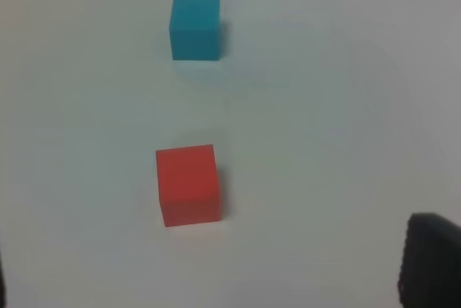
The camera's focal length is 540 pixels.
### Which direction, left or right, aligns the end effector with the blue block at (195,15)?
Should be right.

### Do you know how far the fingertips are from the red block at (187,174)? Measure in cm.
24.0 centimetres, roughly.

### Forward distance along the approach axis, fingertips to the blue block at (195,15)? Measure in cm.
The blue block at (195,15) is 34.8 centimetres ahead.

